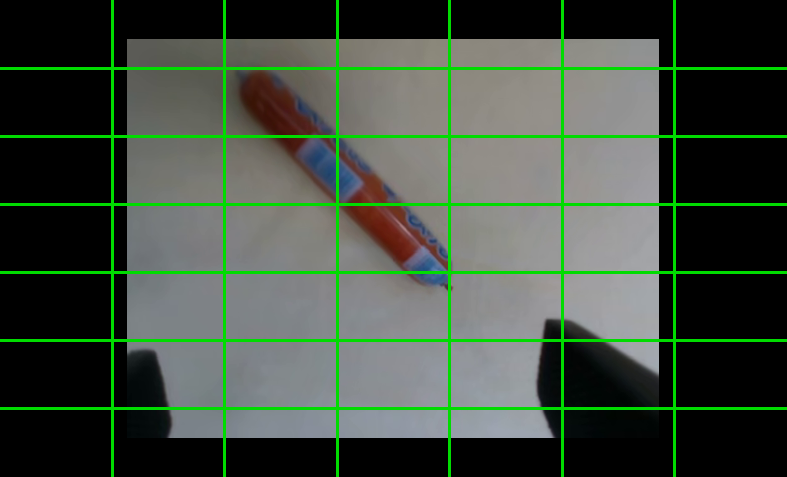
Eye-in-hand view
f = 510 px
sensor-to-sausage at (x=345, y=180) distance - 12 in
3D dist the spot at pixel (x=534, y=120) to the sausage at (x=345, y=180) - 5 in
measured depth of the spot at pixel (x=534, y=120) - 13 in
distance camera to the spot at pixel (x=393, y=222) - 12 in
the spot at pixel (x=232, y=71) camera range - 12 in
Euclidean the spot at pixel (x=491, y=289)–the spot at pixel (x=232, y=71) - 8 in
